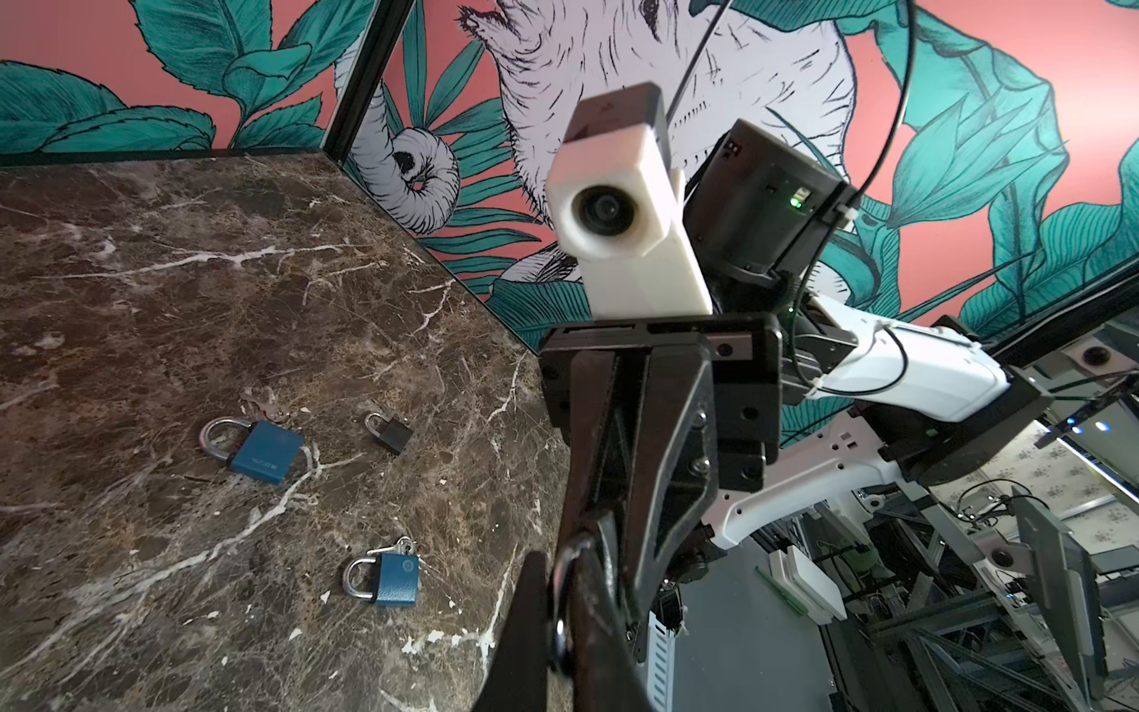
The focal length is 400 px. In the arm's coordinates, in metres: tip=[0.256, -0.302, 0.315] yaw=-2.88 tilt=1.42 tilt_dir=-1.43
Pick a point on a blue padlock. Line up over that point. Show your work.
Blue padlock: pixel (267, 453)
Where the gripper would land: (554, 574)
Error right in the image ≈ -0.087 m
Error up in the image ≈ 0.175 m
Image right, in the arm's axes = (cos(yaw), sin(yaw)) = (cos(-2.88), sin(-2.88)) = (-0.966, -0.259)
Image up, in the arm's axes = (-sin(yaw), cos(yaw)) = (0.259, -0.966)
Move = error right × image right + error up × image up = -0.087 × (-0.966, -0.259) + 0.175 × (0.259, -0.966) = (0.129, -0.147) m
New position = tip + move = (0.256, -0.302) + (0.129, -0.147) = (0.385, -0.449) m
Distance to move = √(0.129² + (-0.147)²) = 0.196 m
Lined up to begin with (within 0.02 m)? 0.196 ≥ 0.02, so no
